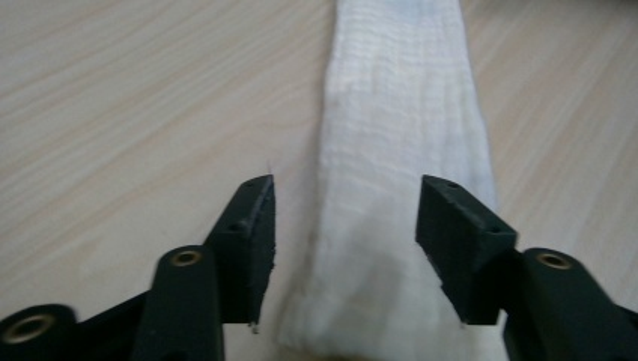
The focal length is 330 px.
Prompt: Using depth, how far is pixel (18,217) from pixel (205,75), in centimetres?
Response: I'd say 11cm.

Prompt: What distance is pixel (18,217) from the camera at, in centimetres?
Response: It's about 14cm away.

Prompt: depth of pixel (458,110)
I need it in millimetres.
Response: The camera is 177mm from pixel (458,110).

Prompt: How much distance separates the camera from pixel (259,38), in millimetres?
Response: I'd say 203mm.

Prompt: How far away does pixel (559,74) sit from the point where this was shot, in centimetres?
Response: 19cm, roughly.

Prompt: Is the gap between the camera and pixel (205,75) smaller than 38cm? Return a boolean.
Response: true

